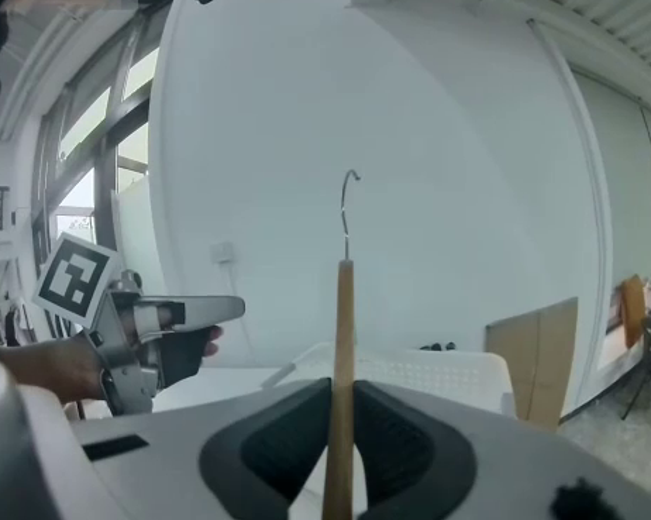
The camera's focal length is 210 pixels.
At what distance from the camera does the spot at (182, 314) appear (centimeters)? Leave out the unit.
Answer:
18.7
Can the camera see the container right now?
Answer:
Yes
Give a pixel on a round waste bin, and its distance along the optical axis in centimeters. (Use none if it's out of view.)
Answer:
none
